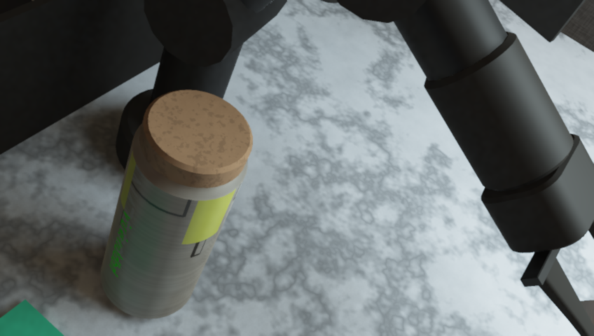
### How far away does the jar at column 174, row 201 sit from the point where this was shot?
13.4 in

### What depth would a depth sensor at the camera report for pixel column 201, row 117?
13.7 in

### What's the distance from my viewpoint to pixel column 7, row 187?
18.2 in

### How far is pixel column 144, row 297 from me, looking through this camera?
16.2 in

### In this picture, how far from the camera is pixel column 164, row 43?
16.3 in

